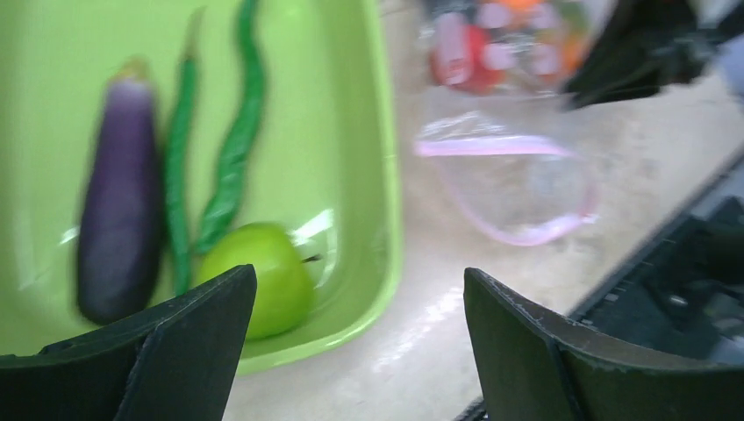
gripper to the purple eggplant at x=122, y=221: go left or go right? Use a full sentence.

To reach the purple eggplant at x=122, y=221, the hand has to go left.

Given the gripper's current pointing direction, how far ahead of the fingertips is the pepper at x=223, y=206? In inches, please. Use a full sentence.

Along where the gripper points, the separation between its tips and the pepper at x=223, y=206 is 4.3 inches.

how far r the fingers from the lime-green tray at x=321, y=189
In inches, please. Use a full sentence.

Distance from the claw tips to the lime-green tray at x=321, y=189 is estimated at 7.4 inches.

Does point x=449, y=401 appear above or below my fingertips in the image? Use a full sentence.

Point x=449, y=401 appears below the fingertips in the image.

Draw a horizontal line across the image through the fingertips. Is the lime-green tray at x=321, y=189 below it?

No.

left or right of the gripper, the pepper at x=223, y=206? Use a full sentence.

To reach the pepper at x=223, y=206, the hand has to go left.

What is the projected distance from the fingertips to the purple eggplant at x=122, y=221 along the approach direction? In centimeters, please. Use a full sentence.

The purple eggplant at x=122, y=221 lies ahead of the gripper tips, along the gripper axis, by 7.3 centimeters.

